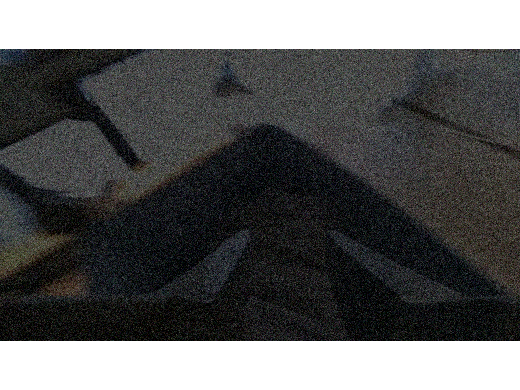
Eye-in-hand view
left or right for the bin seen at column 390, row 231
Right
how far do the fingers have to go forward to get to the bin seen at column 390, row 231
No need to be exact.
14 centimetres
